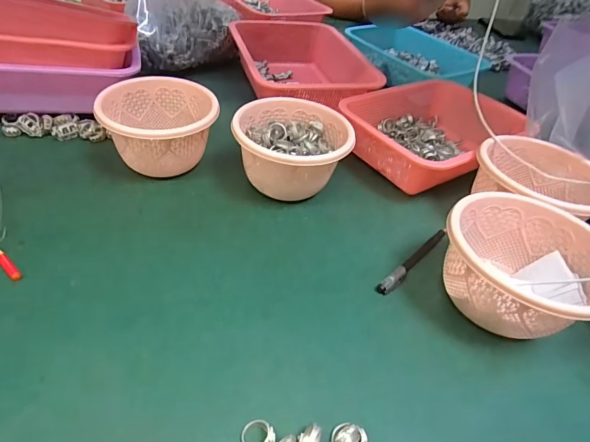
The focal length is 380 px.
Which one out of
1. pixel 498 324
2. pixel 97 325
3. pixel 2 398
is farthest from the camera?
pixel 498 324

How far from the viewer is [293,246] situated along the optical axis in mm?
438

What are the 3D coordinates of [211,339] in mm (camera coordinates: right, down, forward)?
(-77, 108, 338)

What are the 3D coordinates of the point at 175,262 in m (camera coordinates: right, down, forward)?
(-0.129, 0.046, 0.399)

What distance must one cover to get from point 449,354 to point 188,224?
309 millimetres

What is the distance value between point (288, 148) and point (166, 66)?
0.385 metres

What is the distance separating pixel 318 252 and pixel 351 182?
149 millimetres

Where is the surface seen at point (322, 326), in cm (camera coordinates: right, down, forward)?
(2.6, 10.3, 36.8)

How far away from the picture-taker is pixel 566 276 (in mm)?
399

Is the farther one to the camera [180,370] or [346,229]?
[346,229]

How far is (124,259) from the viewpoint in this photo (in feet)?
1.285

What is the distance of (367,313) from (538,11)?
49.51 inches

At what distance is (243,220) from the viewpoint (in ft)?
1.519

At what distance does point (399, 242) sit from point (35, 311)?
39.8 cm

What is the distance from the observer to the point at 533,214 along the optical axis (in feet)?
1.378

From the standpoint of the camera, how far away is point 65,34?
507 mm

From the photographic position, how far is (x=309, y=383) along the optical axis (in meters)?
0.324

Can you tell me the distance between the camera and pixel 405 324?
38.6 cm

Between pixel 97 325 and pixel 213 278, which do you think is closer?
pixel 97 325

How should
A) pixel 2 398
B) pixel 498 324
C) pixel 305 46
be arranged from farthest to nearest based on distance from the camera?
pixel 305 46
pixel 498 324
pixel 2 398

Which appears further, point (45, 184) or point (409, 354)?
point (45, 184)

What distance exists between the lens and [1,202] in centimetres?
42.3

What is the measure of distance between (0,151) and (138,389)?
410 mm
